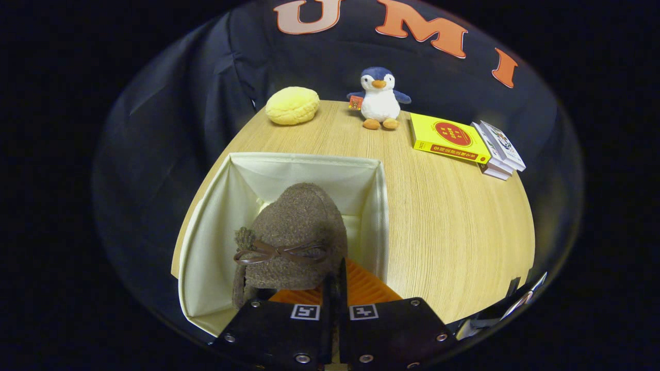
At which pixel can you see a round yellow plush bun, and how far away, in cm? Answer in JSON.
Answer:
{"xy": [292, 105], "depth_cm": 41.1}

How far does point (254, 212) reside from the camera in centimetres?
28.1

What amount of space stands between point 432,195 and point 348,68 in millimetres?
659

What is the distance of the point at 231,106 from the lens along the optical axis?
698 mm

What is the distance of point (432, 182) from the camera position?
37.2cm

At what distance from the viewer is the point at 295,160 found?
193 millimetres

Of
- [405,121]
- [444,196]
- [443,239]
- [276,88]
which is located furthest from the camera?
[276,88]

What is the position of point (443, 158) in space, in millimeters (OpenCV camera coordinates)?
(319, -113, 416)

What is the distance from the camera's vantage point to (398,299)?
0.08m

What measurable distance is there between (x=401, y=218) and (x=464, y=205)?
0.19 metres

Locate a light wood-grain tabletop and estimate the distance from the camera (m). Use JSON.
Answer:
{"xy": [454, 227], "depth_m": 0.304}

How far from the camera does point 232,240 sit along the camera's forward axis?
217 millimetres

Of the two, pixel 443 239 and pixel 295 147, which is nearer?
pixel 443 239

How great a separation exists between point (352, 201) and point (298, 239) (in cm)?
14.2

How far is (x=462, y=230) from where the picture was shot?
298 mm

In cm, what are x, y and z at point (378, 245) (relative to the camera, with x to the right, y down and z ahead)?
(3.8, 5.4, 13.9)

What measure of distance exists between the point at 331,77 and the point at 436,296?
0.93 m

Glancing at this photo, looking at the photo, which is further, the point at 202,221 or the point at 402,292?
the point at 402,292

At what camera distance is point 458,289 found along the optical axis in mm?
220
